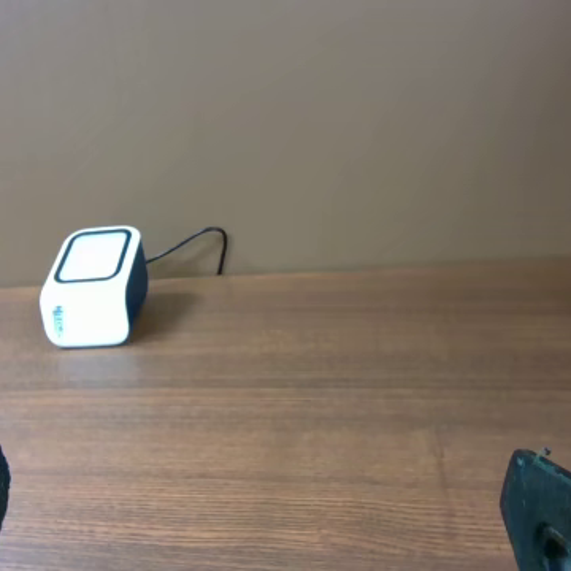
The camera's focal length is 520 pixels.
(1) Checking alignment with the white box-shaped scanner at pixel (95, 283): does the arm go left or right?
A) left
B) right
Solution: A
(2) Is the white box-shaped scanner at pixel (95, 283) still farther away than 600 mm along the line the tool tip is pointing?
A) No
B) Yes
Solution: A
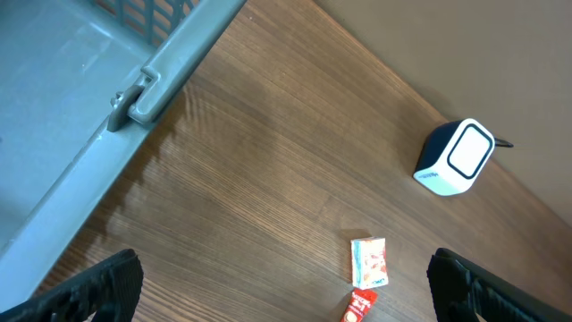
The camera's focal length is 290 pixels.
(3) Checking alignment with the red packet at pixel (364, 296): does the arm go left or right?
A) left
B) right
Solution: B
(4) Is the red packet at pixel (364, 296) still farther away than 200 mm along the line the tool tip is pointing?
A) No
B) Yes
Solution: B
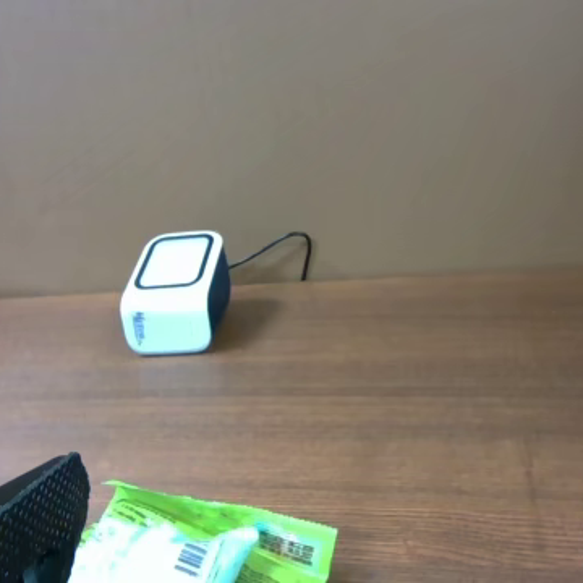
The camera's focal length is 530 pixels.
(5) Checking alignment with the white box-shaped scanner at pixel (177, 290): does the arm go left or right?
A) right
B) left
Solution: B
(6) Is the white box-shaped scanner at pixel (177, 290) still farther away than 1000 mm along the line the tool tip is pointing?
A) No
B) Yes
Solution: A
